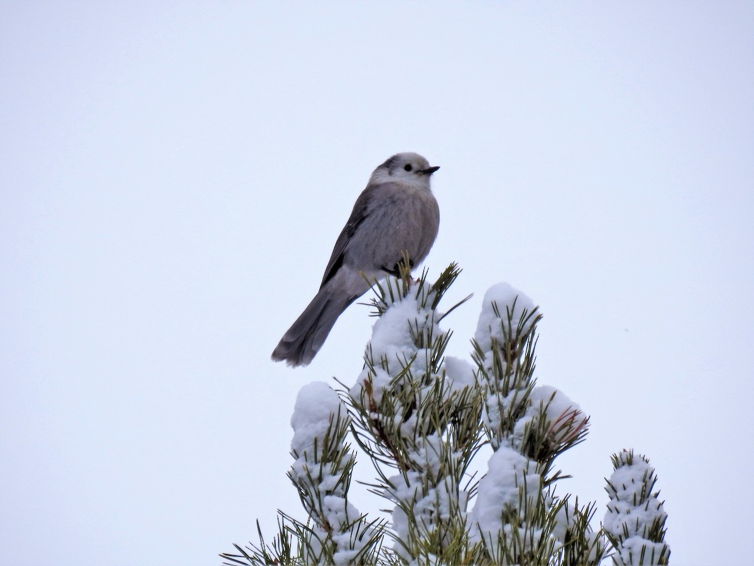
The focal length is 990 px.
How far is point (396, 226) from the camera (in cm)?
107.3
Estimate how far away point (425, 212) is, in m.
1.08
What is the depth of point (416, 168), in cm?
116.8
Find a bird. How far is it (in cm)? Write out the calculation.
Position in the image: (368, 249)
Edges: (288, 363), (428, 161)
Apparent span = √((428 - 288)² + (363 - 161)²) = 246 px
Real span ≈ 27.0 cm
Depth = focal length × real span / apparent span = 990 × 27.0 / 246 = 108.7 cm
